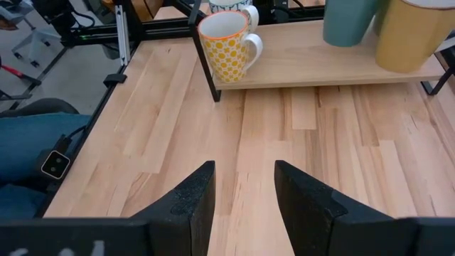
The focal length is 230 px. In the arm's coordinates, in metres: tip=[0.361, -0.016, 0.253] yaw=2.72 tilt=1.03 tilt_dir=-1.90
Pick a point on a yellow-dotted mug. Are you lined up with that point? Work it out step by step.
Yellow-dotted mug: pixel (226, 47)
Spot straight below the gripper: below the image
Offset right in the image ~ -0.029 m
Offset up in the image ~ 0.282 m
Image right, in the arm's axes = (cos(yaw), sin(yaw)) = (cos(2.72), sin(2.72)) = (-0.912, 0.409)
Image up, in the arm's axes = (-sin(yaw), cos(yaw)) = (-0.409, -0.912)
Move = offset right * image right + offset up * image up = -0.029 * (-0.912, 0.409) + 0.282 * (-0.409, -0.912) = (-0.089, -0.269) m
Target = tip + move = (0.361, -0.016) + (-0.089, -0.269) = (0.272, -0.285) m
Length of the move = sqrt((-0.089)**2 + (-0.269)**2) = 0.283 m
Lined up (within 0.02 m)? 0.283 >= 0.02, so no
